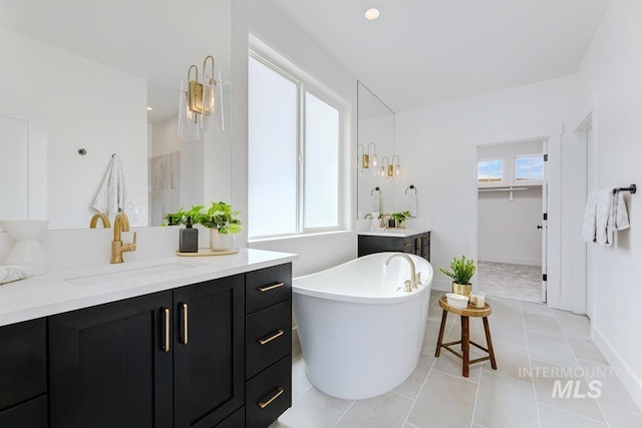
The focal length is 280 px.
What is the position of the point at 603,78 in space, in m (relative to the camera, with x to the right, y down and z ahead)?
(2.31, -1.11, 2.26)

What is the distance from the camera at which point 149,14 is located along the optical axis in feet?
4.80

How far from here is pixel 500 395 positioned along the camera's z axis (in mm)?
1712

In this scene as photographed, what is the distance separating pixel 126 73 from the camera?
1371 millimetres

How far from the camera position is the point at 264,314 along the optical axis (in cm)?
136

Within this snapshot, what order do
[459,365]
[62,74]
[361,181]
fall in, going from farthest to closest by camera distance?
1. [361,181]
2. [459,365]
3. [62,74]

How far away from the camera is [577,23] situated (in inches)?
92.4

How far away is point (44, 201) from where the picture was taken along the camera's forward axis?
3.72ft

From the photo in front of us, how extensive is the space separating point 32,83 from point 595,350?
3.93 m

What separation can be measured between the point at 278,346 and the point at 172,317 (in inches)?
24.6

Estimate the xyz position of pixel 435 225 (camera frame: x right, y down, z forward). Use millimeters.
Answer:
(1712, 164, 4113)

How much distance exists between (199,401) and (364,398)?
1.04 metres

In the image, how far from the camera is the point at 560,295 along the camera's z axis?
10.6 ft

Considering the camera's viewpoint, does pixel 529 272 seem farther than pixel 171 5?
Yes

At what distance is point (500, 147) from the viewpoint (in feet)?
19.2

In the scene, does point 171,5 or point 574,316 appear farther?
point 574,316

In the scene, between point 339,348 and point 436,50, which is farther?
point 436,50

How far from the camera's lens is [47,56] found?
1142mm

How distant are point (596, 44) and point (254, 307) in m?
3.54

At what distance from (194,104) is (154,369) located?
4.52 feet

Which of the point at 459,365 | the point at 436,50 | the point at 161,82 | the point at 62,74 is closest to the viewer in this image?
the point at 62,74

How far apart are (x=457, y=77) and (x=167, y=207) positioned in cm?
345

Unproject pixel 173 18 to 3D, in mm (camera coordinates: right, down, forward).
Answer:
(-843, -1115, 1572)
